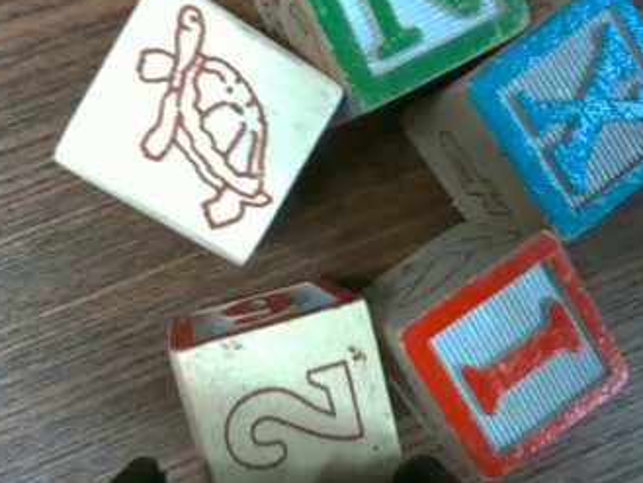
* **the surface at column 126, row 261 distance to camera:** 4.5 inches.
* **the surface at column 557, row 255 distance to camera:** 3.9 inches.
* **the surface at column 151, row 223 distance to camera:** 4.6 inches.
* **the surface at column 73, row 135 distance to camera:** 3.3 inches.
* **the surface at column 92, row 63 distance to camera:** 4.4 inches.
